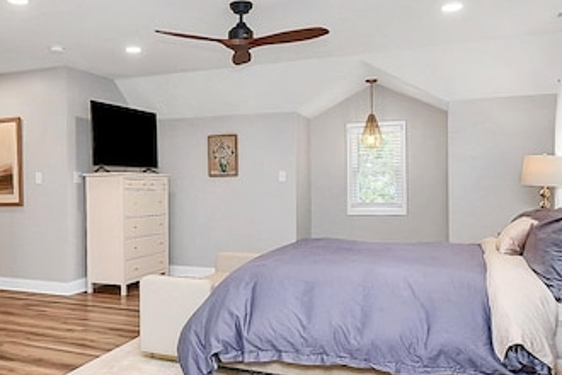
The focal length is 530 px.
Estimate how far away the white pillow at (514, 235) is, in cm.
309.2
